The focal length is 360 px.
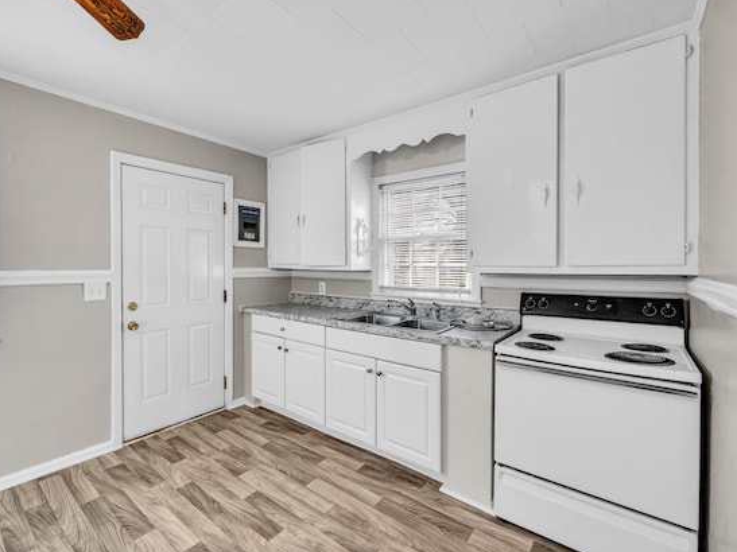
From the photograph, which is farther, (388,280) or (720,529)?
(388,280)

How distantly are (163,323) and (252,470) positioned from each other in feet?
4.36

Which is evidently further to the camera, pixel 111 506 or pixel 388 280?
pixel 388 280

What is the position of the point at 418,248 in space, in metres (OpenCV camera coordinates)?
(0.40, -0.23, 2.98)

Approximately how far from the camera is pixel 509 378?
1857 mm

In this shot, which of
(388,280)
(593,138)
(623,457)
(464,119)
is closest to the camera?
(623,457)

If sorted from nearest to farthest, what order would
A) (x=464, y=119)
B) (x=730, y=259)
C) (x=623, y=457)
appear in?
(x=730, y=259) < (x=623, y=457) < (x=464, y=119)

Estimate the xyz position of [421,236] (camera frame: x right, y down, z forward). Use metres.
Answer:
(0.42, -0.33, 2.93)

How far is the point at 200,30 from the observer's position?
1657 millimetres

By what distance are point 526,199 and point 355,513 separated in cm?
198

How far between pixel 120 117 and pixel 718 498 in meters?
3.76

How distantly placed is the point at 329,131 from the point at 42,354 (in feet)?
8.44

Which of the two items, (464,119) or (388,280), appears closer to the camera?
(464,119)

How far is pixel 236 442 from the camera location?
266 cm

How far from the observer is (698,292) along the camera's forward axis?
165 centimetres

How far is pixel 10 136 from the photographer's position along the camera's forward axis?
2.02 meters

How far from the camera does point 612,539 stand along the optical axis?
1619 mm

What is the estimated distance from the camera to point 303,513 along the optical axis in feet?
6.36

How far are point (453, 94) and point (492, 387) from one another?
6.04ft

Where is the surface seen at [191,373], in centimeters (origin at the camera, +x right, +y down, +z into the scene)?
(-150, 83, 298)

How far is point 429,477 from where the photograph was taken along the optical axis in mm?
2288

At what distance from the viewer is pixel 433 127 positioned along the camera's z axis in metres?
2.48

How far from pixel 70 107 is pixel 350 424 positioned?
2851mm
